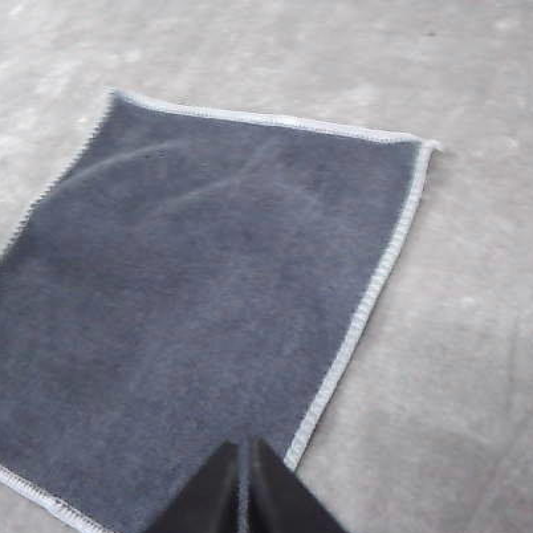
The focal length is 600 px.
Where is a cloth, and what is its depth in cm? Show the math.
Location: (166, 291)
Edge pixels: (39, 504), (285, 117)
Apparent span = sqrt((285 - 39)**2 + (504 - 117)**2) = 459 px
True span ~ 25.0 cm
Depth = focal length * true span / apparent span = 600 * 25.0 / 459 = 32.7 cm
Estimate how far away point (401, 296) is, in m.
0.273
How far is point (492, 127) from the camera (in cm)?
30.6
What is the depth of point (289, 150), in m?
0.343
